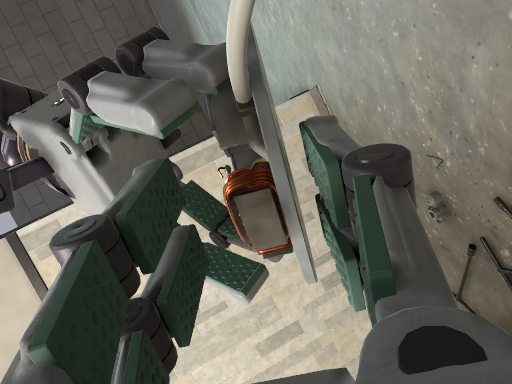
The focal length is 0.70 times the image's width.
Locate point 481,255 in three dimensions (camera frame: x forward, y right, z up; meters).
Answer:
(0.971, 0.606, -0.171)

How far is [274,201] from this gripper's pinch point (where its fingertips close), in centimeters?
1.5

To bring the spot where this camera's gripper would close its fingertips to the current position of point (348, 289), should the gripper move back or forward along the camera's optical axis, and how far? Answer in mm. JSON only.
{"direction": "back", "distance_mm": 20}

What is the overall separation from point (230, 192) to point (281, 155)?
3.2cm

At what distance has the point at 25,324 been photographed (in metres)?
1.284

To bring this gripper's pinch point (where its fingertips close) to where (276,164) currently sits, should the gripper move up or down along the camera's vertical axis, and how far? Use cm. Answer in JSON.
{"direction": "up", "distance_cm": 1.9}

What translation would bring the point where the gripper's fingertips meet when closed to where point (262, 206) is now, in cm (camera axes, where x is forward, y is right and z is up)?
(1.1, 0.5, 0.4)

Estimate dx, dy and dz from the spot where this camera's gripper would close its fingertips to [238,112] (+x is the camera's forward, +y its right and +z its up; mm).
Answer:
(9, -5, 40)

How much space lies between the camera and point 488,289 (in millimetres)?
1013

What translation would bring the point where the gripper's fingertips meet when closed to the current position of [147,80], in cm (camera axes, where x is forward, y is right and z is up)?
(0.4, -3.8, 5.1)

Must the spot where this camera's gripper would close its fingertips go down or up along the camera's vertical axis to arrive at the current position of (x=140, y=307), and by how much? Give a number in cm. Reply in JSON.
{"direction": "down", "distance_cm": 2.4}

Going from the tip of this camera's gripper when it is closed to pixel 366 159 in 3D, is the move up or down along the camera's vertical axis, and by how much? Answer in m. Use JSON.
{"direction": "up", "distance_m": 0.017}

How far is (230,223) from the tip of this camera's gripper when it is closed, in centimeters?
10.1

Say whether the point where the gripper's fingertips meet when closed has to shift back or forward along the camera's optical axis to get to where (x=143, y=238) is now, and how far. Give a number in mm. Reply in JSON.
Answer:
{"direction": "back", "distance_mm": 27}

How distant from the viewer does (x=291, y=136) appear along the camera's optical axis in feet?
4.756

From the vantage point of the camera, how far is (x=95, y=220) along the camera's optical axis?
9.4cm

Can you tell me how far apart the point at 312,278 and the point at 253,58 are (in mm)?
89

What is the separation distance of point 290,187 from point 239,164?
4.3cm

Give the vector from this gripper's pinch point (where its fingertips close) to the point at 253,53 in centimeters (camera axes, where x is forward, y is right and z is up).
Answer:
(-0.3, 0.1, 5.8)

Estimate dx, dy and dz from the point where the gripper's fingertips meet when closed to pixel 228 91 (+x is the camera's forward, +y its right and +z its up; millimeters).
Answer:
(14, -9, 49)
